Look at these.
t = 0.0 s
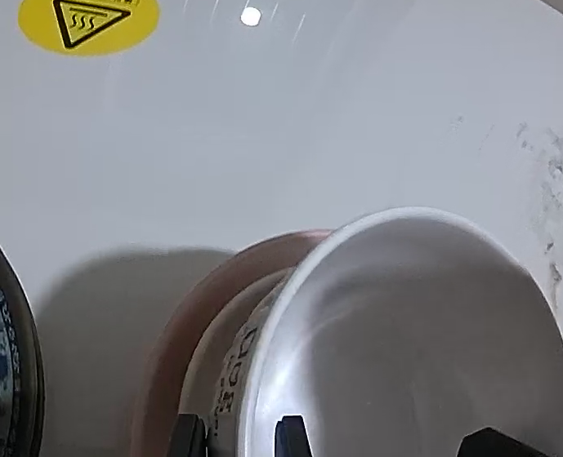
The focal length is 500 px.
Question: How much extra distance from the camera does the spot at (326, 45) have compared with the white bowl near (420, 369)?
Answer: 204 millimetres

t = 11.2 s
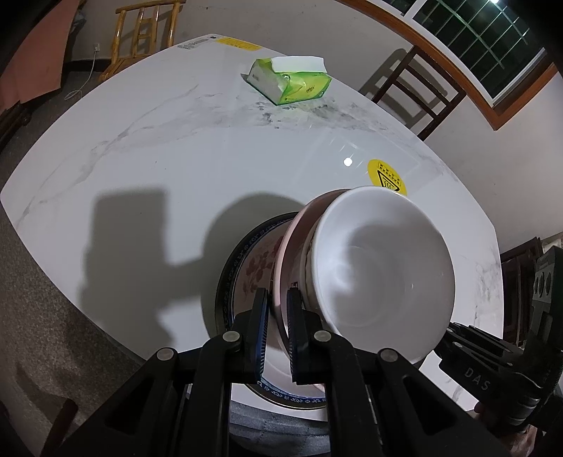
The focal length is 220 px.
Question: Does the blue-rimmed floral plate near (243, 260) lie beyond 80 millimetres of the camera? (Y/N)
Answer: Y

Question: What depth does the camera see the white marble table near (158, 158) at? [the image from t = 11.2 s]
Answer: 220 millimetres

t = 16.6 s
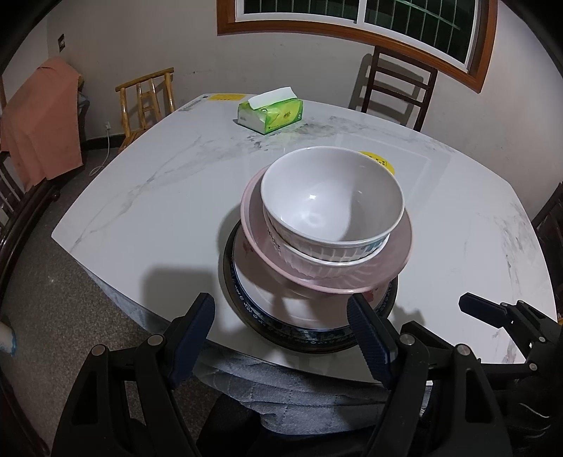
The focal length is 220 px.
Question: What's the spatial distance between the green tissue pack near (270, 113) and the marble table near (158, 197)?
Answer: 285 millimetres

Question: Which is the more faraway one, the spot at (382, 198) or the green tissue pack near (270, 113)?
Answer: the green tissue pack near (270, 113)

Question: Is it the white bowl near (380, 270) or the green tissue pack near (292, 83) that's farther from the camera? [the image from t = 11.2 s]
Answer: the green tissue pack

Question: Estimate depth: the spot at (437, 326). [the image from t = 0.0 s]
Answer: 156 millimetres

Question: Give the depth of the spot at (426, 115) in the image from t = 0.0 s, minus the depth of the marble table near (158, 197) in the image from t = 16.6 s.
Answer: 50 millimetres

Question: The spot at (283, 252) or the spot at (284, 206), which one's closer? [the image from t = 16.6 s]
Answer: the spot at (283, 252)

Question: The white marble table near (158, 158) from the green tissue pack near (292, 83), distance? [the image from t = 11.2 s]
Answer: 244 millimetres

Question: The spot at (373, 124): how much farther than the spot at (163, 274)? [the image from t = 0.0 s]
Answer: 104 millimetres

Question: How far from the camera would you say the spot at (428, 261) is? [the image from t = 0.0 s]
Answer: 144 millimetres

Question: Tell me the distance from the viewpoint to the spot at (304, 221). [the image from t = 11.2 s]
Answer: 132 millimetres

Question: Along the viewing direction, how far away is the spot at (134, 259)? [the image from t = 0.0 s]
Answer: 234 millimetres

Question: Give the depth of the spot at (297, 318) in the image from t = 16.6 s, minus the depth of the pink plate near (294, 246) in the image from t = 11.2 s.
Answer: 61 millimetres

